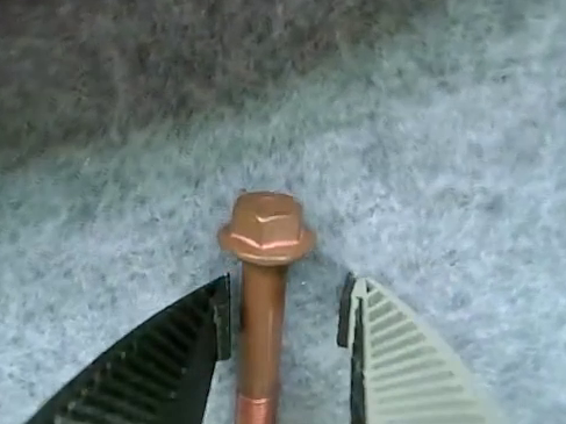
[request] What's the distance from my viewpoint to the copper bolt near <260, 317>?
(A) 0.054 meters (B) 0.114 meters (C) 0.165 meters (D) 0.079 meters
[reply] B
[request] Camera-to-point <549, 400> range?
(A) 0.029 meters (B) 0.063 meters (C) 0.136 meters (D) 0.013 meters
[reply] C
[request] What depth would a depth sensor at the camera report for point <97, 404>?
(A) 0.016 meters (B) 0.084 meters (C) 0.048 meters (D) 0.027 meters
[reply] B
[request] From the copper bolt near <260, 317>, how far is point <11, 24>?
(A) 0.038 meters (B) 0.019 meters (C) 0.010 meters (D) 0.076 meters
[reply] D
